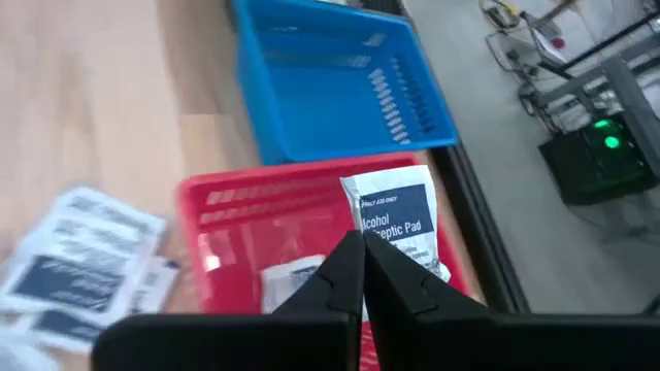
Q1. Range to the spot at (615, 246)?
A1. 2.53 metres

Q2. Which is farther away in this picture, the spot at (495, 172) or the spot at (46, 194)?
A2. the spot at (495, 172)

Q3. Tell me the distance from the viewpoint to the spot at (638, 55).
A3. 2.31 metres

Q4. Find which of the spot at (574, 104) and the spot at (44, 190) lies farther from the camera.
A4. the spot at (574, 104)

